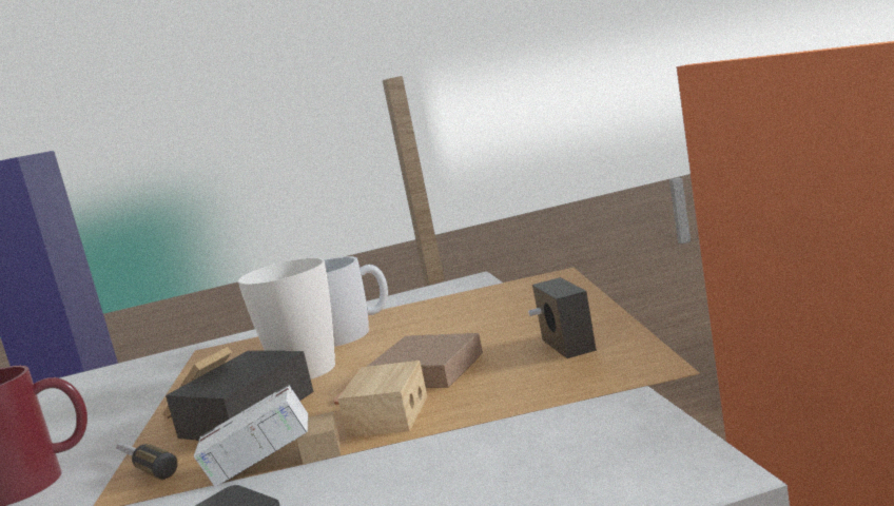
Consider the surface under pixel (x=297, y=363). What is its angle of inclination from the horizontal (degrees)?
89
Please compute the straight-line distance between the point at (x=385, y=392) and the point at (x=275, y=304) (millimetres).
209
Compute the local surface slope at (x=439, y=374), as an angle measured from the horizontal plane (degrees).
90
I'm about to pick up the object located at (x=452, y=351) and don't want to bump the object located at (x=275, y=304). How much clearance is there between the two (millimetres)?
76
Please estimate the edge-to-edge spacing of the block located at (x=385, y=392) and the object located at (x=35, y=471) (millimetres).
253
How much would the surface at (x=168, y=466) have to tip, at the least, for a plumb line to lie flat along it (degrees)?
1
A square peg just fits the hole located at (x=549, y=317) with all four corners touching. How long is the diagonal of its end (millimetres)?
31
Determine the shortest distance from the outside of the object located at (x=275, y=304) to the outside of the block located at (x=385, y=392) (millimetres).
117
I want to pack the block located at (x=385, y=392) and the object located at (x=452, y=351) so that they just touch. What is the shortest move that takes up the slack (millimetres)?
20
